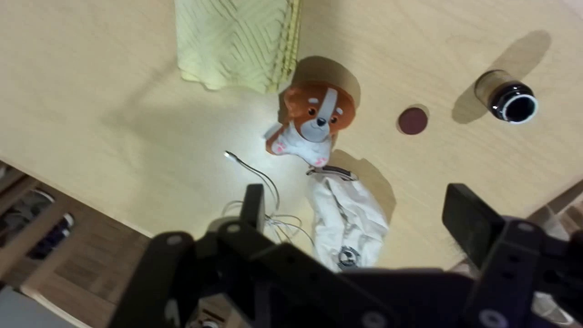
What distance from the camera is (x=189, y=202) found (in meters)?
0.65

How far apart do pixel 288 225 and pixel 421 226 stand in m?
0.24

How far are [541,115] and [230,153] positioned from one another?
471 millimetres

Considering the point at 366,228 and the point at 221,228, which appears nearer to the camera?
the point at 221,228

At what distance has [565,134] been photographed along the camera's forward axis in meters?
0.48

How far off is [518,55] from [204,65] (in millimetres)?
413

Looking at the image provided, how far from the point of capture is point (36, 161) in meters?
0.64

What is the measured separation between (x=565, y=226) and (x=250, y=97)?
1.935ft

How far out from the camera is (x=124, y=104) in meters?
0.55

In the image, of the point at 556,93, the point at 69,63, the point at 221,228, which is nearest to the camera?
the point at 221,228

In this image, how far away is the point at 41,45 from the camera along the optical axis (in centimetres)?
51.7

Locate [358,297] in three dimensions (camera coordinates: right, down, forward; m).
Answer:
(0.015, 0.030, 0.075)

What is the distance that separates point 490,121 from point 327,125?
23.9 centimetres

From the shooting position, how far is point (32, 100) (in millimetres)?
572

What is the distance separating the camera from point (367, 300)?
0.07 meters

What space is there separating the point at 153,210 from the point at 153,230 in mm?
56

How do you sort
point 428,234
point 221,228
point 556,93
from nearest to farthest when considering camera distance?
point 221,228, point 556,93, point 428,234

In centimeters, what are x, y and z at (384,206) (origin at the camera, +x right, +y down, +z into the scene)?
(16.1, 7.2, 58.8)

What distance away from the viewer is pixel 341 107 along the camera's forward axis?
0.46 meters

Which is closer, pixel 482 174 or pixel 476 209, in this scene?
pixel 476 209

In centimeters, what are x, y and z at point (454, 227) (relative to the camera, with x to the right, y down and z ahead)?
(7.3, 2.8, 15.2)

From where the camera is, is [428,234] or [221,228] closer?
[221,228]

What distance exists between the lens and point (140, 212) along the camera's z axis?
67.6 cm
